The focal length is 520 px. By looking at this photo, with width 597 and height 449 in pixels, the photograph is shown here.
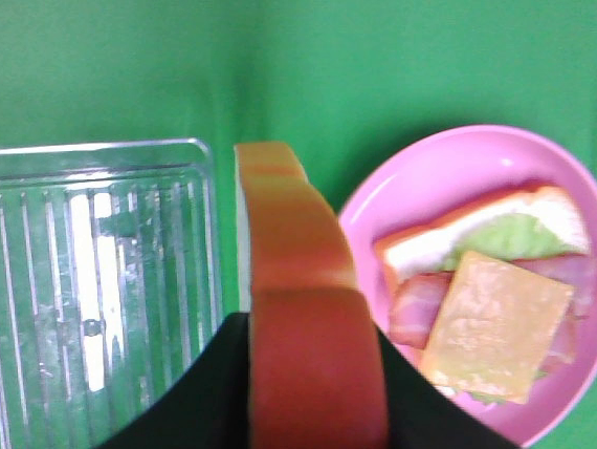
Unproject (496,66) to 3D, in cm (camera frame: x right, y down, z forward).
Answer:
(12.6, -10.0, 32.9)

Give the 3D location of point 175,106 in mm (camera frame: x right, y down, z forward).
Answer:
(-68, -65, 285)

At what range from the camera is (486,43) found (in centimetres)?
32.5

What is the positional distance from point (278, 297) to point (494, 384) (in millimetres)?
284

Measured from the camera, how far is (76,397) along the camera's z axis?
0.959 ft

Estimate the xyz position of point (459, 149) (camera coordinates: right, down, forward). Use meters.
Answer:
(0.098, -0.046, 0.315)

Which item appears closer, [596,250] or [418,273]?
[418,273]

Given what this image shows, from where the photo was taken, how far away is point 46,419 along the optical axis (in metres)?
0.290

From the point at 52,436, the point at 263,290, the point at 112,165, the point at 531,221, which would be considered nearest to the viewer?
the point at 263,290

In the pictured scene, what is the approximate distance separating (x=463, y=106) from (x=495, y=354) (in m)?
0.154

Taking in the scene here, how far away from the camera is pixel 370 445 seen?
7.1 cm

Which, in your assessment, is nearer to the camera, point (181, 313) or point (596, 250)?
point (181, 313)

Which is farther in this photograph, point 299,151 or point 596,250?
point 596,250

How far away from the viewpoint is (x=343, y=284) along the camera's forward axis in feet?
0.274

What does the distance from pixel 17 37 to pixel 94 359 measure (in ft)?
0.574

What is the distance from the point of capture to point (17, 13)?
0.259 meters

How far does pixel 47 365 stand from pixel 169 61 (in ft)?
0.587

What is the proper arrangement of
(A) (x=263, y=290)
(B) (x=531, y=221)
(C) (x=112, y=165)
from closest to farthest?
(A) (x=263, y=290) → (C) (x=112, y=165) → (B) (x=531, y=221)

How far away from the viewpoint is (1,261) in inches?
10.79

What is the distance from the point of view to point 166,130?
0.286 metres

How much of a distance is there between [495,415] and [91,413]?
252 mm

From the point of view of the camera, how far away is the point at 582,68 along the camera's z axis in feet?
1.131

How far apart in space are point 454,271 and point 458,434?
0.247 m
